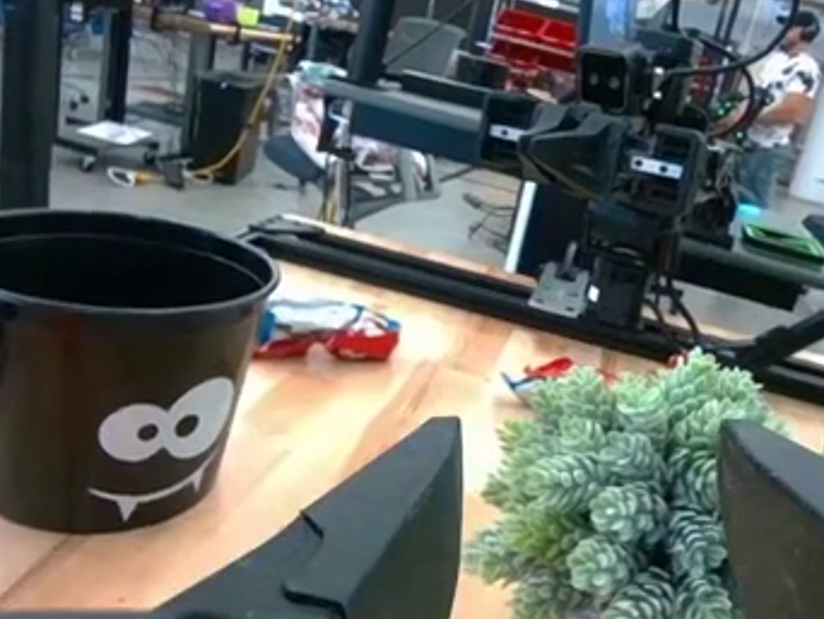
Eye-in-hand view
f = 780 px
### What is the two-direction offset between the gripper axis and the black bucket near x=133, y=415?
It's 0.176 metres to the left and 0.097 metres down in the gripper's frame.

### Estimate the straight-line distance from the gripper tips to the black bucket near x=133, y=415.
Around 0.284 metres to the black bucket.

